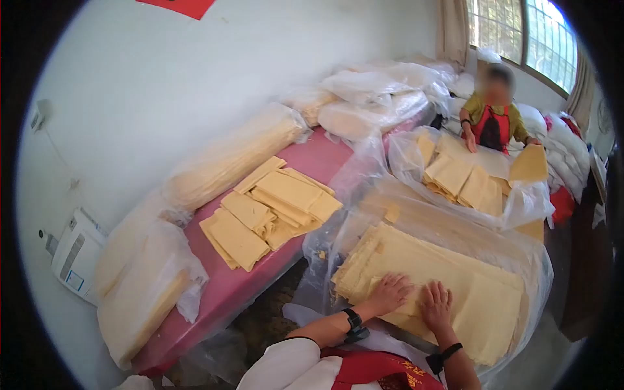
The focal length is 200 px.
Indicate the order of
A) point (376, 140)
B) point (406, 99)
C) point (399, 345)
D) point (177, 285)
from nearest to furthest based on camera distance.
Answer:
point (399, 345) → point (177, 285) → point (376, 140) → point (406, 99)

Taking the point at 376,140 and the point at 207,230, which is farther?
the point at 376,140

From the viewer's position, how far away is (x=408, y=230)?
0.75 m

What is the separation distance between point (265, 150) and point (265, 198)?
292 mm

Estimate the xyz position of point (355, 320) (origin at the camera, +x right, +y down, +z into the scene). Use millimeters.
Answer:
(97, 322, 446)

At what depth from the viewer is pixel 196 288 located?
53.3 centimetres

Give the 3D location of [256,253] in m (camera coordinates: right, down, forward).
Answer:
(-0.201, 0.178, 0.606)

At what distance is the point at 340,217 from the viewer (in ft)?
2.54

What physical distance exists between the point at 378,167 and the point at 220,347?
1162 millimetres

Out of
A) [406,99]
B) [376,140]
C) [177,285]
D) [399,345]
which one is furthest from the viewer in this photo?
[406,99]

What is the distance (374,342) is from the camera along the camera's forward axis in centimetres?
42.3

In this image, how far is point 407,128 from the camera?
1037mm

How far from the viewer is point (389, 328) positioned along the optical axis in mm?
520

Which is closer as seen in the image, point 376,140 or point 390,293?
point 390,293

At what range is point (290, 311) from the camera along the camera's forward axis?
0.64 meters

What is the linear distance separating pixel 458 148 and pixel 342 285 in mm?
997

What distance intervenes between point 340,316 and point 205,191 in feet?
2.40

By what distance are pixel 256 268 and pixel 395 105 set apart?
100.9cm

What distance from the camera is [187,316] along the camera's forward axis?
19.00 inches

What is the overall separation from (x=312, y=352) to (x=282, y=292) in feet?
2.92

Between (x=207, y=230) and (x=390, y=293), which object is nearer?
(x=390, y=293)

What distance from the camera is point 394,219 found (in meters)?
0.77

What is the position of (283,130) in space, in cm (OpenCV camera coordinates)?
(-17.4, -33.0, 92.9)
